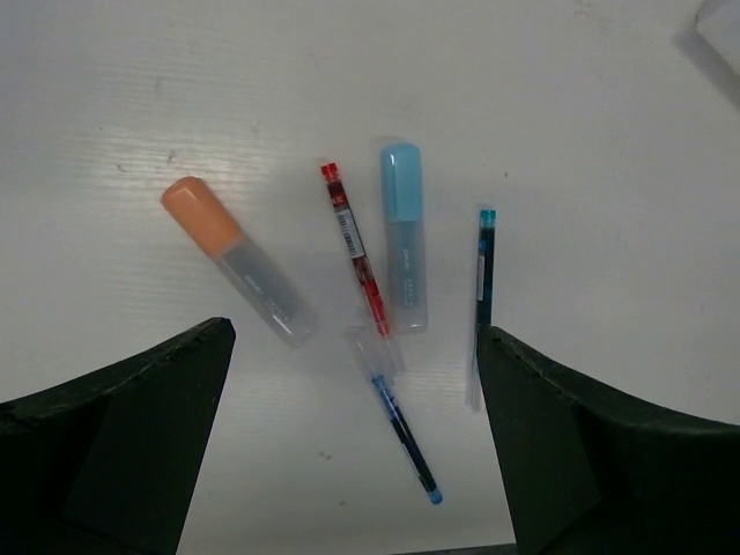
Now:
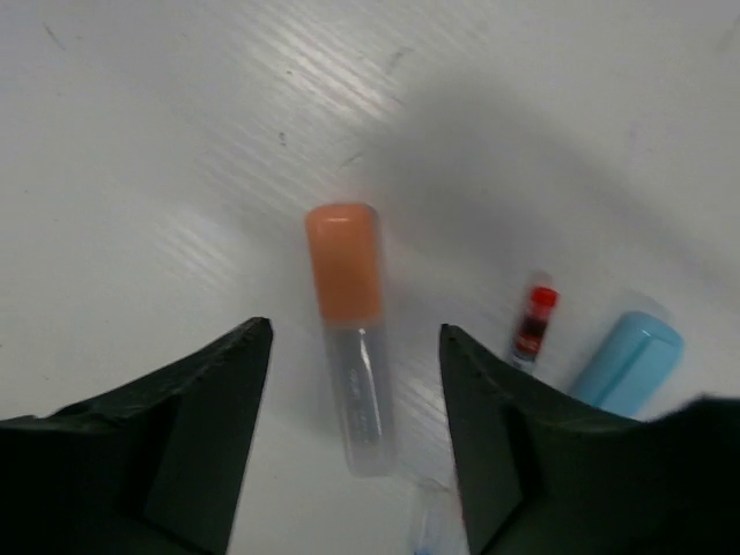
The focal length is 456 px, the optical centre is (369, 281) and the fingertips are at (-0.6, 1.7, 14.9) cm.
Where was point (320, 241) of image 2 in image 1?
[175, 208]
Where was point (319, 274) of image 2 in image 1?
[187, 227]
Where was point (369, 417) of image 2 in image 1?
[277, 300]
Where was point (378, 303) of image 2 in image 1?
[234, 224]
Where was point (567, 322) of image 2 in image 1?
[349, 175]
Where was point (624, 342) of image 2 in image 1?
[388, 170]
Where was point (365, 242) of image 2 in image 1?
[202, 194]
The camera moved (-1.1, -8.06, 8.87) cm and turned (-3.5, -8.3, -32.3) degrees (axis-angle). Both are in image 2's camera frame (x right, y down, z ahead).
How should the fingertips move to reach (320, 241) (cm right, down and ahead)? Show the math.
Same point in image 1: (175, 208)
Lens distortion: small
With the camera's turn undone = (175, 208) rotated by (3.5, 8.3, 32.3) degrees = (317, 111)
Shift in y = 111 - 241 = -130 px
Pixels from centre = 111 - 281 = -170 px
Depth = (focal length * move down - pixels from centre * move ahead) / shift = (456 * (-8.06) - (-170) * 8.87) / (-130) = (-3675.36 - (-1507.9)) / (-130) = -2167.46 / (-130) = 16.7 cm
Right of the camera = (x - centre x) * depth / focal length = (320 - 369) * 16.7 / 456 = -1.8 cm
Down from the camera = (y - centre y) * depth / focal length = (241 - 281) * 16.7 / 456 = -1.5 cm
From the fingertips = (right, down, depth) - fingertips = (-1.8, -1.5, 16.7) - (-0.6, 1.7, 14.9) = (-1.2, -3.2, 1.8) cm
Between the fingers? no
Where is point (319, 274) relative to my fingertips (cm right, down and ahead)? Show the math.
Same point in image 1: (187, 227)
Lens distortion: small
With the camera's turn undone = (187, 227) rotated by (3.5, 8.3, 32.3) degrees = (317, 133)
Shift in y = 133 - 274 = -141 px
Pixels from centre = 133 - 281 = -148 px
Depth = (focal length * move down - pixels from centre * move ahead) / shift = (456 * (-8.06) - (-148) * 8.87) / (-141) = (-3675.36 - (-1312.76)) / (-141) = -2362.6 / (-141) = 16.8 cm
Right of the camera = (x - centre x) * depth / focal length = (319 - 369) * 16.8 / 456 = -1.8 cm
Down from the camera = (y - centre y) * depth / focal length = (274 - 281) * 16.8 / 456 = -0.3 cm
From the fingertips = (right, down, depth) - fingertips = (-1.8, -0.3, 16.8) - (-0.6, 1.7, 14.9) = (-1.2, -2.0, 1.9) cm
Between the fingers? no
